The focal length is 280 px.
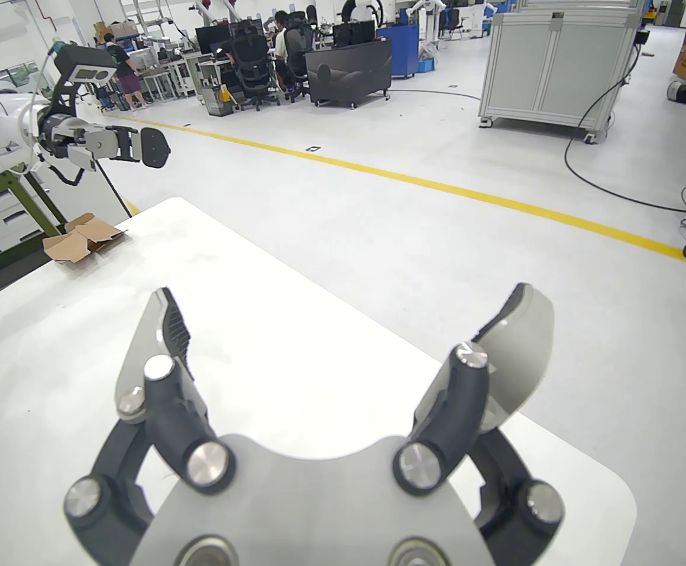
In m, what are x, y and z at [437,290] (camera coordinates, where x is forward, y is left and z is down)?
(1.241, -0.403, 0.030)

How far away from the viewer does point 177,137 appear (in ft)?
10.170

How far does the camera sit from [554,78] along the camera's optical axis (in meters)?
1.842

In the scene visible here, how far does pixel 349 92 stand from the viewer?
9.701 ft

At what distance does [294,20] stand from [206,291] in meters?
3.941

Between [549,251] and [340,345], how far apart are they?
140.3 centimetres

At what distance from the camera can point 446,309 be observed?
116.9 cm

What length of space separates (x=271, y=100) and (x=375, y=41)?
164.9cm

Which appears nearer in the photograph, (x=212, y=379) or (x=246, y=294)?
(x=212, y=379)

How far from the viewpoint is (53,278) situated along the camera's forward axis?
1.766 feet

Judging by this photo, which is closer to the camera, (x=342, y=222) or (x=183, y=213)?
(x=183, y=213)

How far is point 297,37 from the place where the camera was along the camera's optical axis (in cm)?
297.9

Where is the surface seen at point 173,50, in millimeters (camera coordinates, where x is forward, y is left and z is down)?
(3701, 2537, -3483)

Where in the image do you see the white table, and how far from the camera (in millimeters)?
(47, 354), 411 millimeters

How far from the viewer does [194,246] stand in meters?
0.567

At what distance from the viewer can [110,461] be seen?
0.066 m

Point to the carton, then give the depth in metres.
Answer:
(82, 238), 0.568 metres

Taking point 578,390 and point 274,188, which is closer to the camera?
point 578,390

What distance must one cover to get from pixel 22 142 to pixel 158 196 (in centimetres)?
210.9
